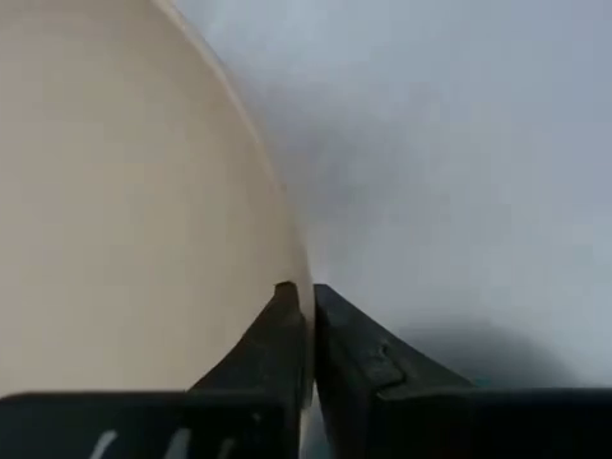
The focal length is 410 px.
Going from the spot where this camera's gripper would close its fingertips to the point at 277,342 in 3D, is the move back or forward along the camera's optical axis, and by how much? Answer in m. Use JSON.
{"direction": "back", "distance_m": 0.039}

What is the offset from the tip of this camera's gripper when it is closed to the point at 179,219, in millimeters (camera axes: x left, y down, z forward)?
(40, -23, 15)

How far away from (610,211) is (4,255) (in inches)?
9.97

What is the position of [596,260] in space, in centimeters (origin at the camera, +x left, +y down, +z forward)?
(-13.3, 1.5, 20.1)

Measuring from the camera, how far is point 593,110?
0.18 meters

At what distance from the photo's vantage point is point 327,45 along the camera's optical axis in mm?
172

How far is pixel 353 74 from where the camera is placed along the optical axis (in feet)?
0.57

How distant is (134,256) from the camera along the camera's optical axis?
13.2cm

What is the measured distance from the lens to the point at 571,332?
8.24 inches

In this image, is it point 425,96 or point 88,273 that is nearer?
point 88,273

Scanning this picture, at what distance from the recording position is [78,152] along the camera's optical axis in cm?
12.6

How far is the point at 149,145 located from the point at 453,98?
12.7 centimetres

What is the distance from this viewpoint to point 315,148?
7.15 inches

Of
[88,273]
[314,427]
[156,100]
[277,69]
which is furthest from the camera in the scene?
[314,427]

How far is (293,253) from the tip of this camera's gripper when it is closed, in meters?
0.01

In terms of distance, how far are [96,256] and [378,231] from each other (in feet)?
0.39

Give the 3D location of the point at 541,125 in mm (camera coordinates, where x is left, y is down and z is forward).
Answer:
(-100, -44, 185)

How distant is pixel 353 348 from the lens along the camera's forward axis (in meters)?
0.07

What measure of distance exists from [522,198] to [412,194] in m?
0.05

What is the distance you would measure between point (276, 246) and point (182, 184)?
35 mm

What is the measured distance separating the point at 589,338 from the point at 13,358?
257mm

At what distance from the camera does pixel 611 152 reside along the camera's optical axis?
0.19 m

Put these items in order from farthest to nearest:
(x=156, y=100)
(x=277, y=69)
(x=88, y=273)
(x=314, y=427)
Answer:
(x=314, y=427)
(x=277, y=69)
(x=88, y=273)
(x=156, y=100)

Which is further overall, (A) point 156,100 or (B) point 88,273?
(B) point 88,273

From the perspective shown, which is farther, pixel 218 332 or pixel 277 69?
pixel 277 69

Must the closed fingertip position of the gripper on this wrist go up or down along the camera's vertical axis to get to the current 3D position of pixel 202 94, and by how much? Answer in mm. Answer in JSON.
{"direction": "up", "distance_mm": 58}

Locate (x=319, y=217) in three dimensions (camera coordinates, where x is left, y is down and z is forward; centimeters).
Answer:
(-0.6, -0.5, 18.9)
